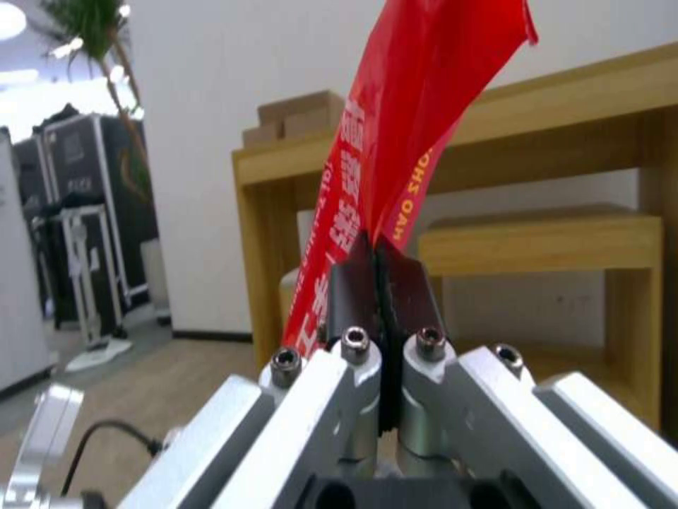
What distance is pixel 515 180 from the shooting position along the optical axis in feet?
4.418

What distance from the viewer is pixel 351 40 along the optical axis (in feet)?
5.362

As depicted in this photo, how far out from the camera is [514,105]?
3.243ft

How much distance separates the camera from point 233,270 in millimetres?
2165

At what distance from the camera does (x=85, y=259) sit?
8.438 feet

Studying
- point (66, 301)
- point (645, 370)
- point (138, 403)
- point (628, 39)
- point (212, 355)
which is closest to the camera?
point (645, 370)

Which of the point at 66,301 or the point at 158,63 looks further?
the point at 66,301

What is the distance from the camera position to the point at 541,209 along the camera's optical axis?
52.12 inches

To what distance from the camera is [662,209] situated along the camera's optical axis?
3.124 feet

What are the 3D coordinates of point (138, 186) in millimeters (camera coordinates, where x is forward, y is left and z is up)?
(2884, 1698, 434)

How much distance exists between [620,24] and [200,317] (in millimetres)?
2432

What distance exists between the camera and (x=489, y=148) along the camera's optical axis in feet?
4.414

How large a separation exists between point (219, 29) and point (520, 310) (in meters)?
1.916

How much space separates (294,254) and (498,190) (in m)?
0.938

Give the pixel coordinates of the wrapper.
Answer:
(409, 107)

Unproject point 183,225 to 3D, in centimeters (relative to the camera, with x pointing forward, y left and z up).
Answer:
(230.7, 104.7, 15.0)

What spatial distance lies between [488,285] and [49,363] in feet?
8.995

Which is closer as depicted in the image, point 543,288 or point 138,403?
point 543,288
